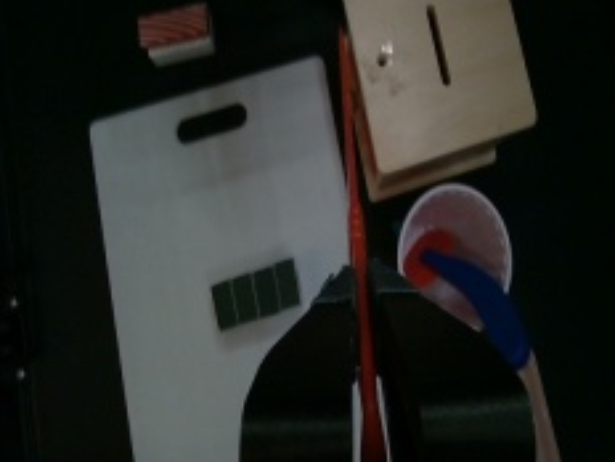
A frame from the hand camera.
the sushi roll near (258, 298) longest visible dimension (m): 0.09
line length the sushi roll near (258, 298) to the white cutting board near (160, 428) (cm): 15
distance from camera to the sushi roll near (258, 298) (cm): 46
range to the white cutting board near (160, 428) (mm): 452
